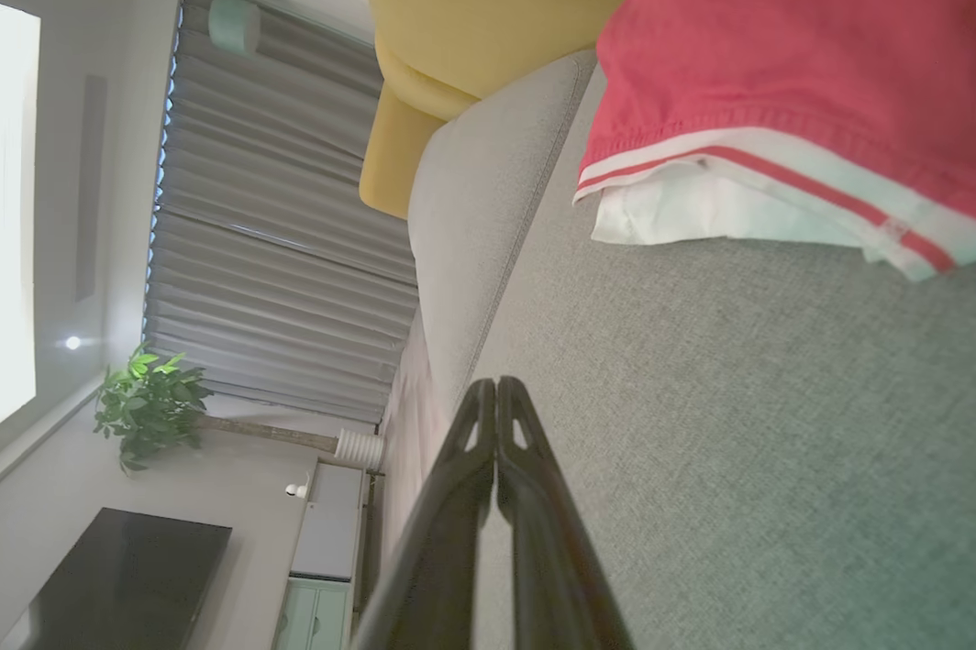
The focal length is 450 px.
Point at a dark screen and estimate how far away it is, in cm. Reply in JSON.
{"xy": [123, 576], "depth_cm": 223.0}
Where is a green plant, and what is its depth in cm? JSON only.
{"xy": [146, 402], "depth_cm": 292.6}
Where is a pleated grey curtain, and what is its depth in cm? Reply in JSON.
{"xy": [271, 228], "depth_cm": 341.2}
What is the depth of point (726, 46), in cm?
12.9
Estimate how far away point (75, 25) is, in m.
2.318
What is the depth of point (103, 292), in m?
3.353
